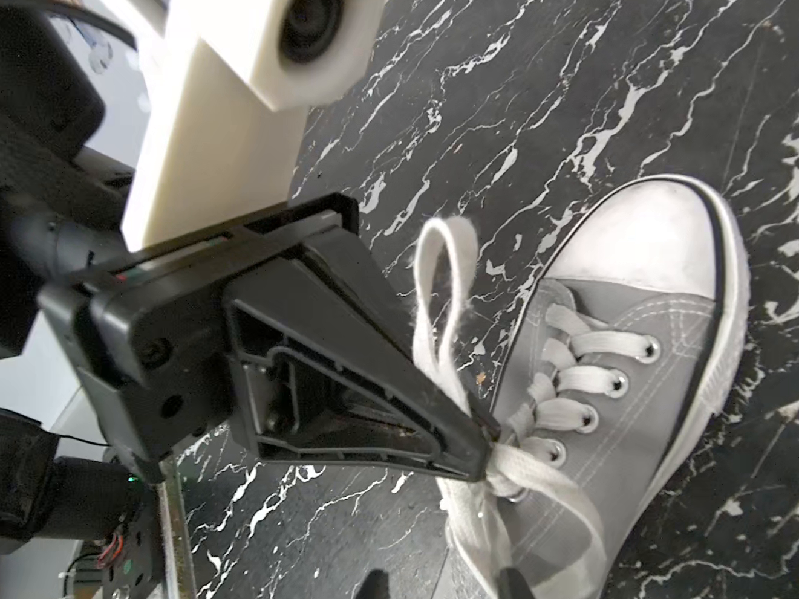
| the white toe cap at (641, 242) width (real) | 0.053 m |
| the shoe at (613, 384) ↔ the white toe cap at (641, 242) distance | 0.057 m |
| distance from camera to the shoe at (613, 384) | 0.143 m |
